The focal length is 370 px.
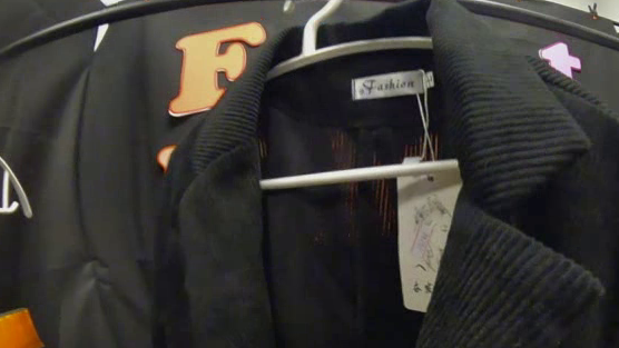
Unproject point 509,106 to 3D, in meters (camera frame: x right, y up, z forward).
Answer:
(0.070, 0.030, 0.112)

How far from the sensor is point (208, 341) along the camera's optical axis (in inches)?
7.97

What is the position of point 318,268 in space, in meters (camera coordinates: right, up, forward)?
(0.005, -0.072, 0.232)

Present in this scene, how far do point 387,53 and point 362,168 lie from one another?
3.64 inches

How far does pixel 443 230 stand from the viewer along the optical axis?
0.608ft

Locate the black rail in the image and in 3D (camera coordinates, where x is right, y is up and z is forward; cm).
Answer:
(192,1), at (-12.3, 18.5, 29.1)

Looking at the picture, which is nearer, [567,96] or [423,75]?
[567,96]

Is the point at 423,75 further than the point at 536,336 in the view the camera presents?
Yes

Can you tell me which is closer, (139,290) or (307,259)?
(307,259)

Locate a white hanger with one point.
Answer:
(345, 49)

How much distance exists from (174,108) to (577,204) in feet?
3.364

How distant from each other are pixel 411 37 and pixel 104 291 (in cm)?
106.6

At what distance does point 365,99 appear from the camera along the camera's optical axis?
239 millimetres

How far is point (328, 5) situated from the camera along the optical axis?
26.5cm

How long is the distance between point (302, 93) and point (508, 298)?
221mm

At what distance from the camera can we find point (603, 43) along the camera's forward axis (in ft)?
0.936

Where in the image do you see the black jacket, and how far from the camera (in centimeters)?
(403, 275), 20.7 centimeters

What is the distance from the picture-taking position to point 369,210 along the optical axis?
0.230 metres

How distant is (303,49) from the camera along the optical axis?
263 millimetres

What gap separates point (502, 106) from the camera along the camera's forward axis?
4.44 inches
